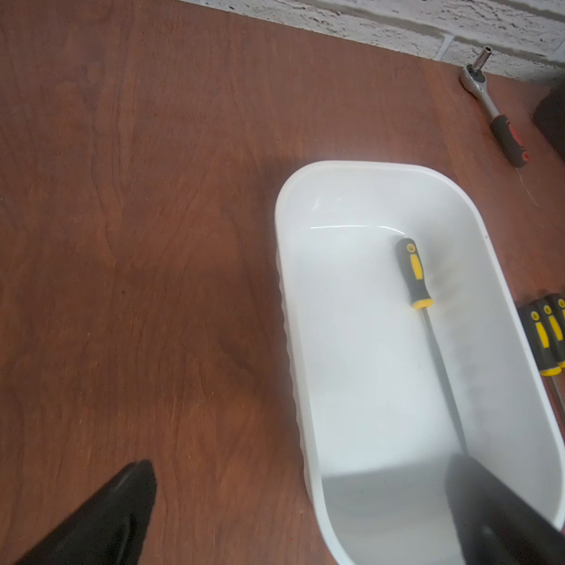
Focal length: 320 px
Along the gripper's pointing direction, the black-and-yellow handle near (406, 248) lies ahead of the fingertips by 0.214 m.
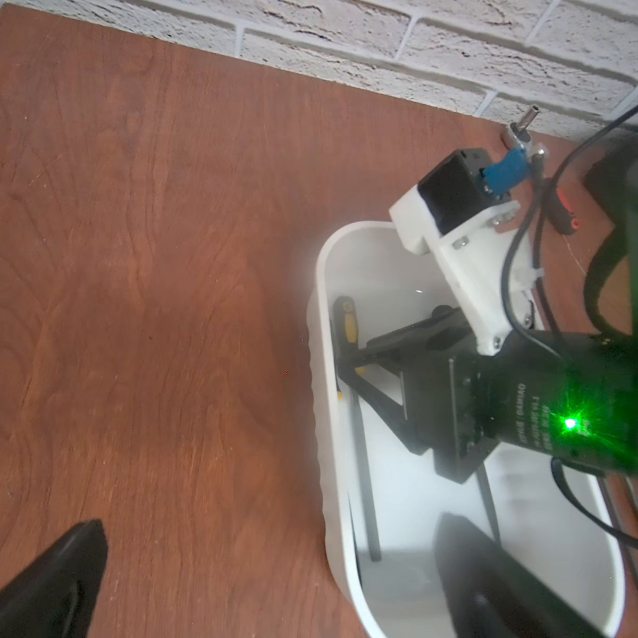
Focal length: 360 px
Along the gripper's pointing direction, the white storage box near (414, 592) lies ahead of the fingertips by 0.071 m.
